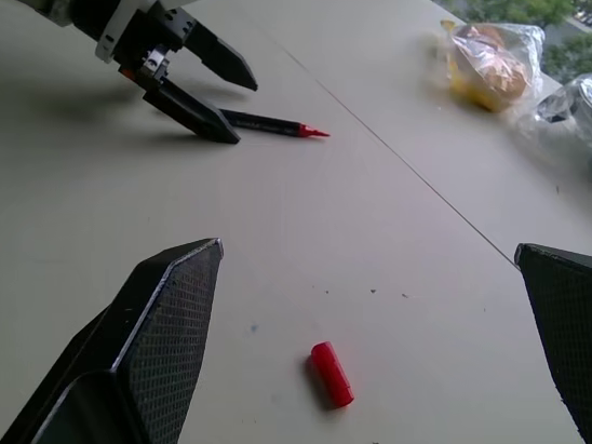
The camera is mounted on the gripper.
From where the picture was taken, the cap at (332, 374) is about 22 cm away.
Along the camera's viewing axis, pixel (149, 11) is 29 cm out.
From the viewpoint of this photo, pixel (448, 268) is 30 cm away.
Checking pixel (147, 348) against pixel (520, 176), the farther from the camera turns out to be pixel (520, 176).
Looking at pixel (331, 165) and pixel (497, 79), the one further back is pixel (497, 79).
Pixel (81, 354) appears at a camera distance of 6 cm.
